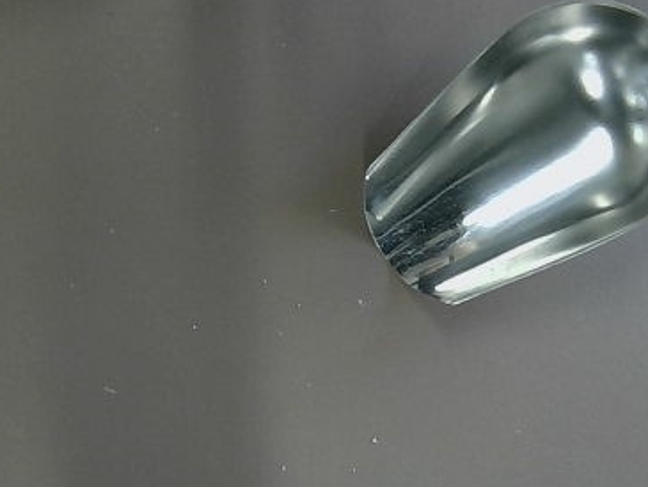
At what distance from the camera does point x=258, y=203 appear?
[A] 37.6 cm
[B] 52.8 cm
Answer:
A
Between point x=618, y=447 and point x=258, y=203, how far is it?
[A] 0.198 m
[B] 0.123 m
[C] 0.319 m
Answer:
A
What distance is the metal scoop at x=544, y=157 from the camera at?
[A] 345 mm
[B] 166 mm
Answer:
A
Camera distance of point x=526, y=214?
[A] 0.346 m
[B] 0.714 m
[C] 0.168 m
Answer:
A
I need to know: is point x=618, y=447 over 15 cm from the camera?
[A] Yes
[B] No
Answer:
A
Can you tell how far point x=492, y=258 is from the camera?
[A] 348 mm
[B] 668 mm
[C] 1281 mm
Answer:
A
